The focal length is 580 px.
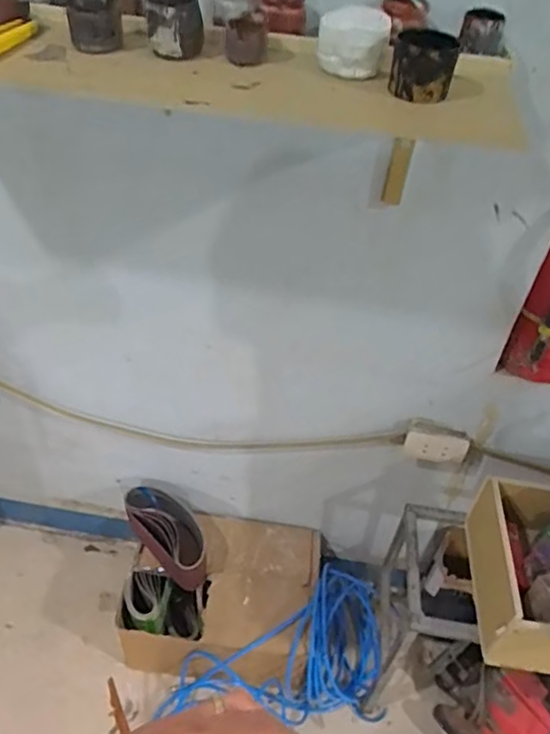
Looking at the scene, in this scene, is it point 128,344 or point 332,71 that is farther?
point 128,344

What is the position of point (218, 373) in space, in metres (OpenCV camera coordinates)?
(-0.114, 0.013, 1.167)

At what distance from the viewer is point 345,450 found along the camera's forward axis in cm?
125.2

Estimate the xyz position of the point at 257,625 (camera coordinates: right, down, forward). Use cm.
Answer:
(-3.8, 55.9, 126.4)

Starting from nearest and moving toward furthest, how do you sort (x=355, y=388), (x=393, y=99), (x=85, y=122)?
(x=393, y=99)
(x=85, y=122)
(x=355, y=388)

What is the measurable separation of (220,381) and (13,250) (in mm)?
450

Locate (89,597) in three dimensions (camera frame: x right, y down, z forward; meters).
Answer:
(-0.472, 0.586, 1.488)

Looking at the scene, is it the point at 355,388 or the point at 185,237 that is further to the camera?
the point at 355,388

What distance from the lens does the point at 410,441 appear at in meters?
1.162

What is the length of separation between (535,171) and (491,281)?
0.194 meters

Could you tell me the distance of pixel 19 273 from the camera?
3.556ft

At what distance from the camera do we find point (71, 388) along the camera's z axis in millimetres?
1256

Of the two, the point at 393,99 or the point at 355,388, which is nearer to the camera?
the point at 393,99

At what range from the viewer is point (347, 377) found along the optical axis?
112.3 cm

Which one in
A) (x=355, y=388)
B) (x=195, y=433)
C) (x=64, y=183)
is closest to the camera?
(x=64, y=183)

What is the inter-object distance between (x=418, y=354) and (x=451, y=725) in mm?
848

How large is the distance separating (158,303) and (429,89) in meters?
0.639

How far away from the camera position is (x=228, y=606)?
4.238ft

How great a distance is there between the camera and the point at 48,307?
1137 mm

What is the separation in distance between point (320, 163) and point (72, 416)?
2.661 ft

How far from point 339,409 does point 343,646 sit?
0.668 meters

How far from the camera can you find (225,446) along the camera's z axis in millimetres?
1277

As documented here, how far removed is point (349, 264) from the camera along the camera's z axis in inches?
37.91
